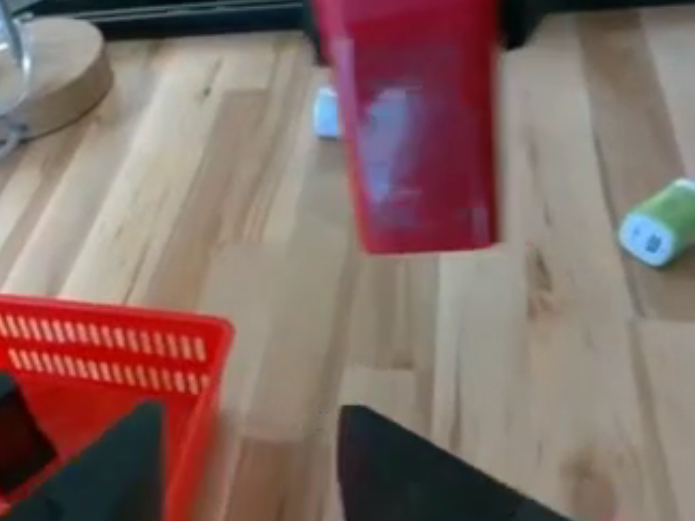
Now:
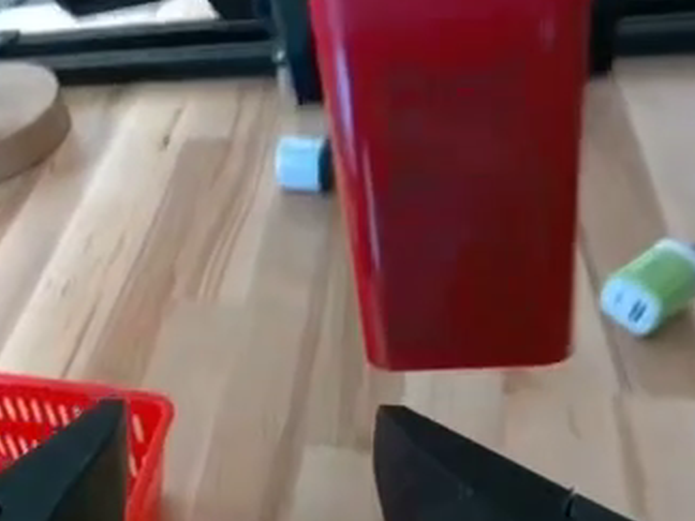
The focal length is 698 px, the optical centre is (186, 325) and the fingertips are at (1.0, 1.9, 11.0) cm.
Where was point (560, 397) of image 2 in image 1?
[579, 322]
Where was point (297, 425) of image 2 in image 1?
[338, 349]
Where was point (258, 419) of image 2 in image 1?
[303, 343]
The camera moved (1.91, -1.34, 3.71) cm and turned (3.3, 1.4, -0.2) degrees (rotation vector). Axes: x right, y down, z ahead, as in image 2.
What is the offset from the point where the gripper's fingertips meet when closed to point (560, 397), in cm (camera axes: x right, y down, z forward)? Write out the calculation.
Same point in image 1: (579, 322)
Lens distortion: small
Corrected for the turn = (579, 322) rotated by (-3.3, -1.4, 0.2) degrees = (557, 363)
Shift in y = 363 - 397 = -34 px
Pixels from centre = 363 - 325 = 38 px
Depth = (focal length * move down - pixels from centre * move ahead) / shift = (698 * (-1.34) - 38 * 3.71) / (-34) = (-935.32 - 140.98) / (-34) = -1076.3 / (-34) = 31.7 cm
Right of the camera ~ 17.1 cm
Down from the camera ~ 3.3 cm
Offset = (right, down, depth) - fingertips = (17.1, 3.3, 31.7) - (1.0, 1.9, 11.0) = (16.1, 1.4, 20.7) cm
Would closing now pinch that exact spot? no
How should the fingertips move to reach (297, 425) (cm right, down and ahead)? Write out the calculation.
Same point in image 1: (338, 349)
Lens distortion: small
Corrected for the turn = (338, 349) rotated by (-3.3, -1.4, 0.2) degrees = (321, 390)
Shift in y = 390 - 425 = -35 px
Pixels from centre = 390 - 325 = 65 px
Depth = (focal length * move down - pixels from centre * move ahead) / shift = (698 * (-1.34) - 65 * 3.71) / (-35) = (-935.32 - 241.15) / (-35) = -1176.47 / (-35) = 33.6 cm
Right of the camera = (x - centre x) * depth / focal length = (297 - 186) * 33.6 / 698 = 5.3 cm
Down from the camera = (y - centre y) * depth / focal length = (425 - 325) * 33.6 / 698 = 4.8 cm
Offset = (right, down, depth) - fingertips = (5.3, 4.8, 33.6) - (1.0, 1.9, 11.0) = (4.3, 2.9, 22.6) cm
Would closing now pinch that exact spot? no
